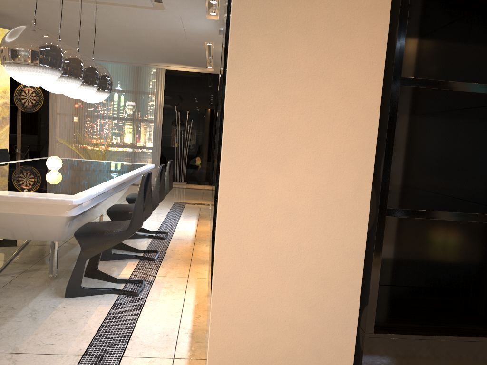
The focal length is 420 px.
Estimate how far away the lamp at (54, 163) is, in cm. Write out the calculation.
Opposite edges: (45, 163), (62, 163)
Physical size: about 14.1 cm
Size in the image = 62 - 45 = 17 px
Depth = focal length * physical size / size in the image = 420 * 14.1 / 17 = 348.4 cm
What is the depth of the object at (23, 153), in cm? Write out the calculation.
Opposite edges: (13, 149), (29, 149)
Physical size: about 35.1 cm
Size in the image = 29 - 13 = 16 px
Depth = focal length * physical size / size in the image = 420 * 35.1 / 16 = 921.4 cm
